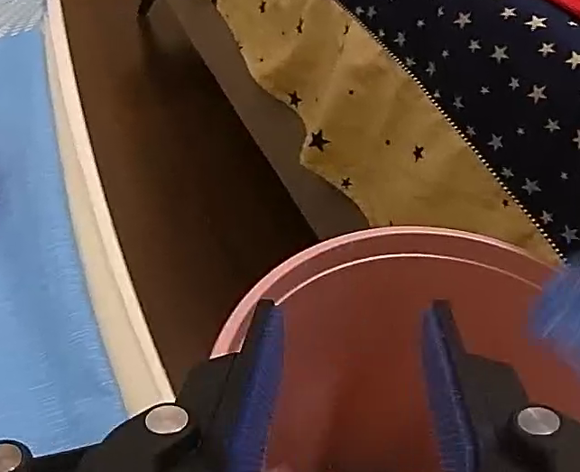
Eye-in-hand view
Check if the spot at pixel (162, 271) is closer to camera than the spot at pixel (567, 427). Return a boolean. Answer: false
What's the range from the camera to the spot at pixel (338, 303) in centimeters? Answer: 30.5
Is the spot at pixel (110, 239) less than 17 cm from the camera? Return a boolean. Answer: false
